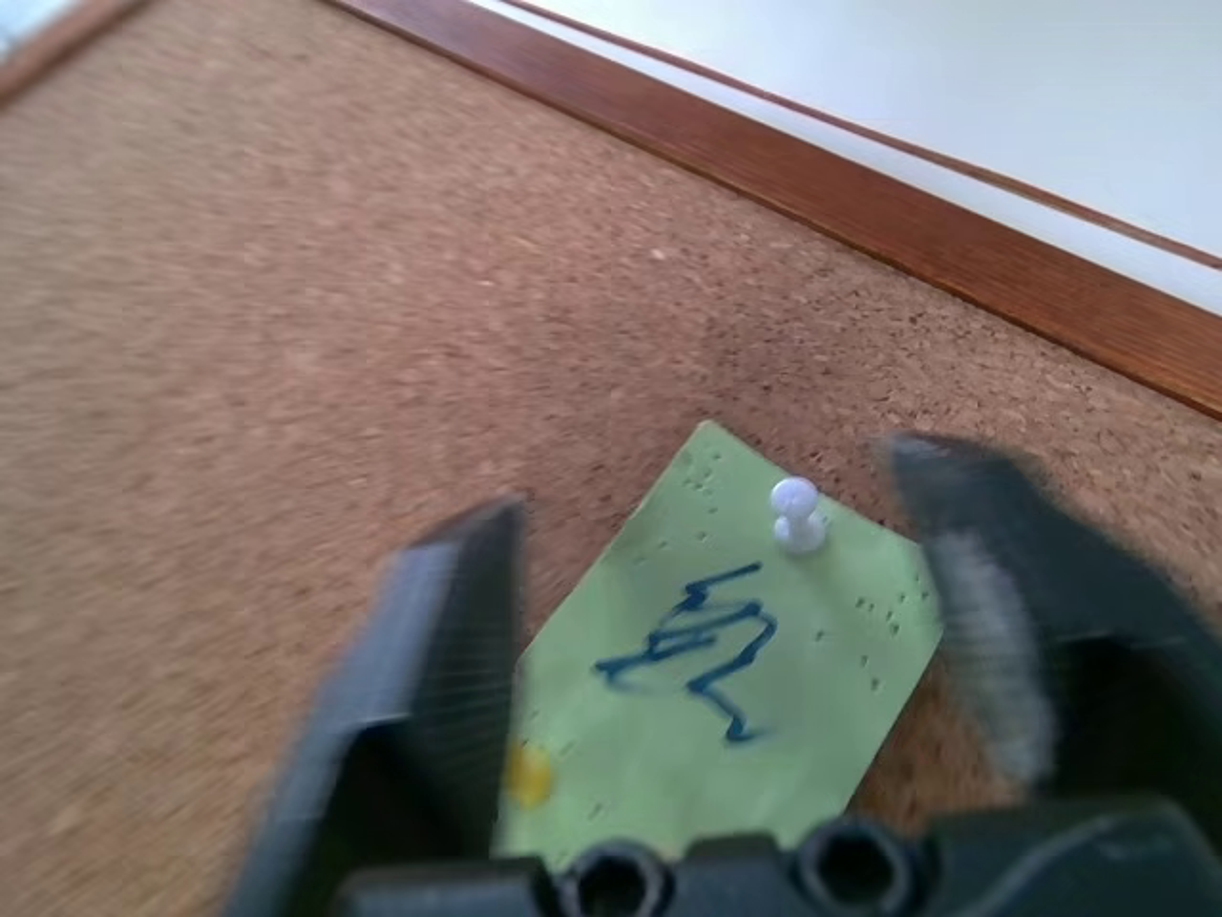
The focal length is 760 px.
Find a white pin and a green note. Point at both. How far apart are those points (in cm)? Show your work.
White pin: at (799, 530), depth ≈ 12.7 cm
Green note: at (745, 721), depth ≈ 11.9 cm
Offset in the image plane ≈ 3.1 cm
Depth offset = 12.7 - 11.9 = 0.8 cm
Straight-line distance = sqrt(offset in the image plane^2 + depth offset^2) = sqrt(3.1^2 + 0.8^2) = 3.2 cm
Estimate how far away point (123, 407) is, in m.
0.156
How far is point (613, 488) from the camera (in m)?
0.139
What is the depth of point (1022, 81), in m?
0.187
